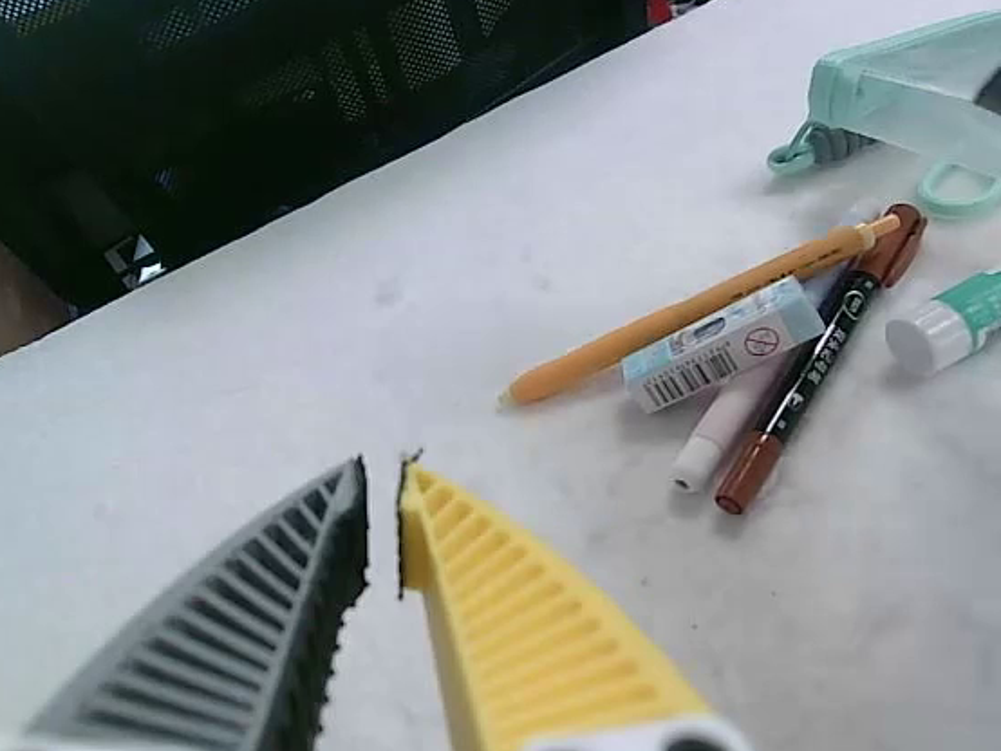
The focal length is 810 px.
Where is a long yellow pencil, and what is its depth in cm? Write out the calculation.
Position in the image: (544, 381)
Endpoints: (503, 399), (897, 218)
Span in pixels = sqrt((897 - 503)^2 + (399 - 218)^2) = 434 px
Physical span ≈ 14.1 cm
Distance = focal length * physical span / span in pixels = 810 * 14.1 / 434 = 26.3 cm
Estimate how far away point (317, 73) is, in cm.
56.0
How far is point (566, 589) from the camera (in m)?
0.110
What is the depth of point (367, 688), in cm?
23.0
